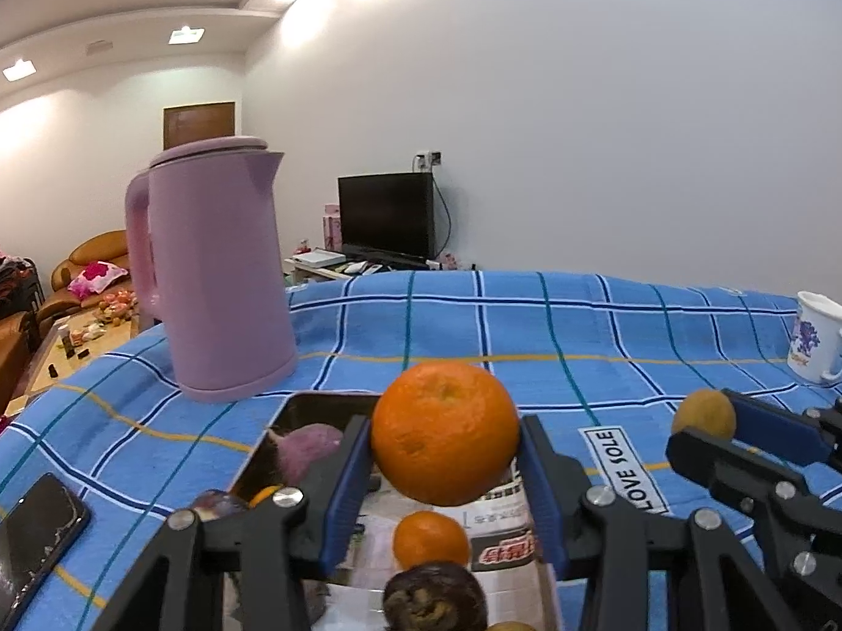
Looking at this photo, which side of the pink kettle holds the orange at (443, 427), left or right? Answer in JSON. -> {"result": "right"}
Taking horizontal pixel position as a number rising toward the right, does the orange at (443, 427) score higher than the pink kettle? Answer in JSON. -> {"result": "yes"}
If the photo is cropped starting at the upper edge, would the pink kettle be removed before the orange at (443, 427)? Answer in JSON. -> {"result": "yes"}
